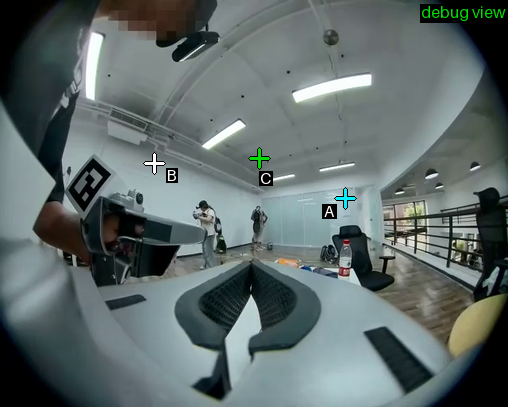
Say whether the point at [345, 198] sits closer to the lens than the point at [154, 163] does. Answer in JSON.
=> {"answer": false}
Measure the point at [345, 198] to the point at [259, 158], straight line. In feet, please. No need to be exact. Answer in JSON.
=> {"answer_ft": 14}
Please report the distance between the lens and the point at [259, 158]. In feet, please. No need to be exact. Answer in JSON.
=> {"answer_ft": 17}
